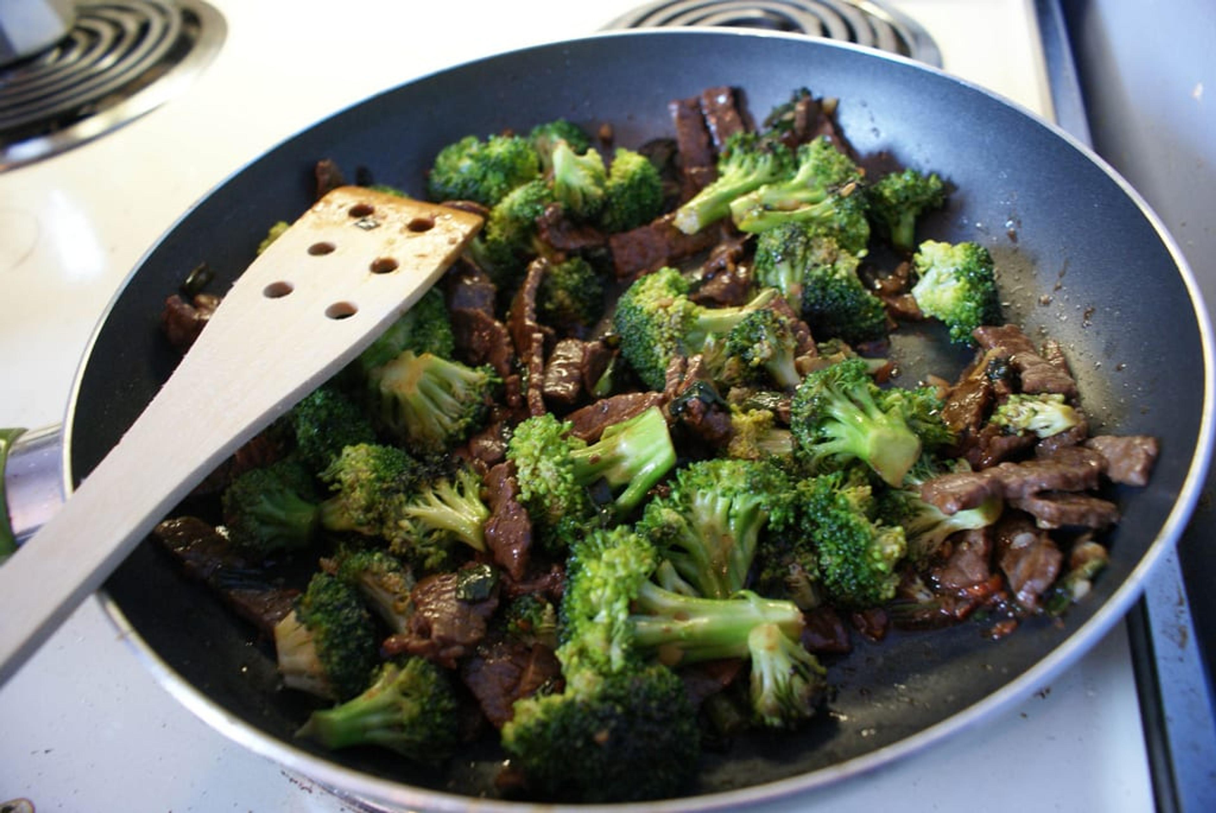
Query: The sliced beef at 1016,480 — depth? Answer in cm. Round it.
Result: It's roughly 29 cm from the lens.
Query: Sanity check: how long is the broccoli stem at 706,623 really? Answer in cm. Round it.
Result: Best guess, 4 cm.
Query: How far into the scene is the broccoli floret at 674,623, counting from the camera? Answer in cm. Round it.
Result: Around 27 cm.
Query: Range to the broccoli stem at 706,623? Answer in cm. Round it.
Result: 27 cm, roughly.
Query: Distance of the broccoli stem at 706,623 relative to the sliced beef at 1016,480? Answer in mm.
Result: Roughly 85 mm in a straight line.
